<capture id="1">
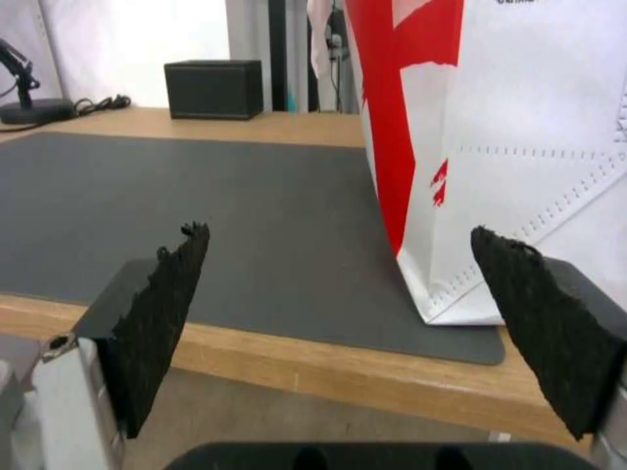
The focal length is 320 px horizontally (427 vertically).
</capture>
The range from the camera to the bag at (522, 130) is nineteen centimetres.
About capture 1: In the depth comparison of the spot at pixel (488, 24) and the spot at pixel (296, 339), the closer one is the spot at pixel (488, 24).
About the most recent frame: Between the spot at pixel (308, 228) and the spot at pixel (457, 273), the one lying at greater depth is the spot at pixel (308, 228).
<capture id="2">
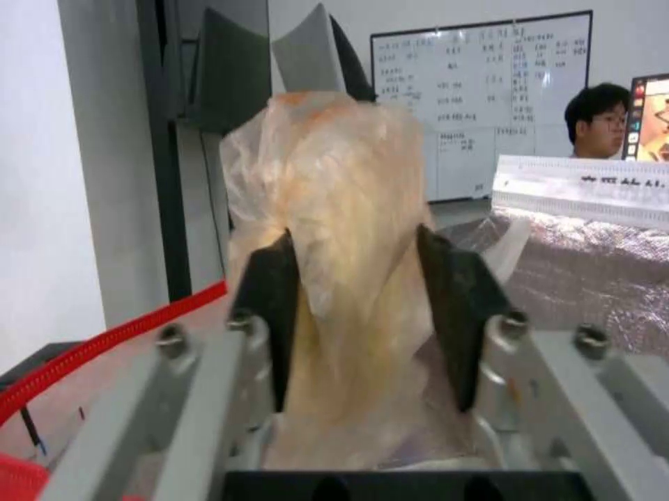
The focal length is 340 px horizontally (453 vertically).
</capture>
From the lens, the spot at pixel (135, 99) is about seventy-eight centimetres away.
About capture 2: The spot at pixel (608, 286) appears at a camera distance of twenty-two centimetres.
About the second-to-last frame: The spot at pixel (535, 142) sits nineteen centimetres from the camera.
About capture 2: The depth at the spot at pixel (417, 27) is two hundred sixty-two centimetres.
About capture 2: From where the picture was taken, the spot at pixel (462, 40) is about two hundred fifty-six centimetres away.
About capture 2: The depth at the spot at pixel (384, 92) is two hundred sixty-three centimetres.
